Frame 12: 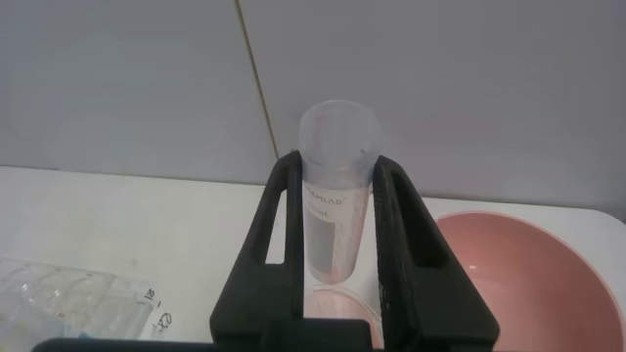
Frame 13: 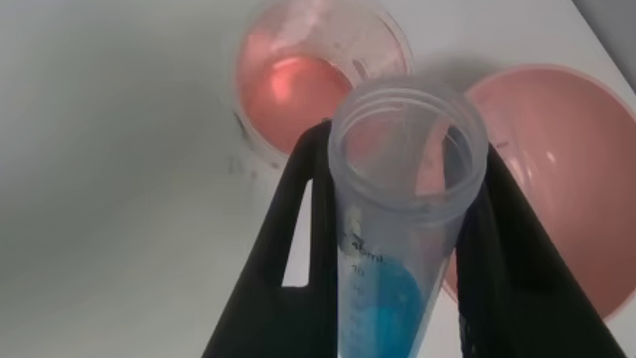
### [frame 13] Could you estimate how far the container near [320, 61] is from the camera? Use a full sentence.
Along the camera's viewing axis, the container near [320, 61] is 29.9 centimeters out.

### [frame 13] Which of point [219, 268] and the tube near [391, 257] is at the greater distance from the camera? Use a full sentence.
Between point [219, 268] and the tube near [391, 257], the more distant from the lens is point [219, 268].

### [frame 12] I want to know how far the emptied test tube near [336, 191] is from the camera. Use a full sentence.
Relative to the camera, the emptied test tube near [336, 191] sits at a depth of 12.4 centimeters.

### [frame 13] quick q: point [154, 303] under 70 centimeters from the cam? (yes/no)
Yes.

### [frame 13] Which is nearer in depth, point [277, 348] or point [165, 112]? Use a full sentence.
Between point [277, 348] and point [165, 112], the one that comes first in depth is point [277, 348].

